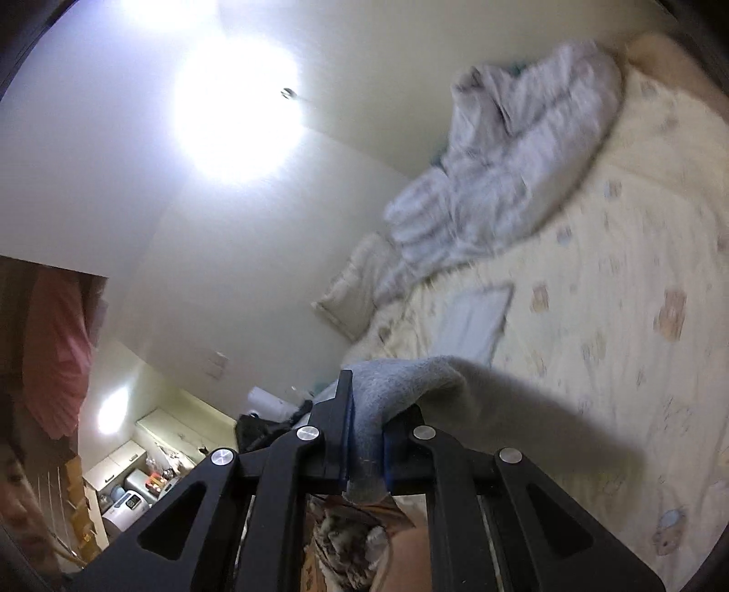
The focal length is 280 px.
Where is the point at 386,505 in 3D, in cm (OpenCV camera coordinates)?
(5.0, 46.9, 53.3)

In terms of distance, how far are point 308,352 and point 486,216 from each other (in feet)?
4.023

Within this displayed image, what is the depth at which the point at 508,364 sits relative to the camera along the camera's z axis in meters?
0.483

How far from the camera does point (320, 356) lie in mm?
1621

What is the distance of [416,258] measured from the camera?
3.974 ft

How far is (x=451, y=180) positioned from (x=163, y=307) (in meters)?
1.755

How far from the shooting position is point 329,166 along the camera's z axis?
180.9 cm

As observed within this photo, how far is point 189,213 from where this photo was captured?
1536mm

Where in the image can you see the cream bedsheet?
(638, 319)

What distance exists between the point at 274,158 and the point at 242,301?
3.351ft

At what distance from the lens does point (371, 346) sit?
1454mm

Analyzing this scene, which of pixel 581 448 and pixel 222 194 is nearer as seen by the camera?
pixel 581 448

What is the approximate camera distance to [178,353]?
1.448m

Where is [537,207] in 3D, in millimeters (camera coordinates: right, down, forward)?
(410, -230, 546)

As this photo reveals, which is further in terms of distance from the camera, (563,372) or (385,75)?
(385,75)

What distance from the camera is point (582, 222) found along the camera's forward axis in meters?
0.418

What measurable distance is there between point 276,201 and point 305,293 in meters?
0.653

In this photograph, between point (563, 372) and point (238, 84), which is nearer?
point (563, 372)
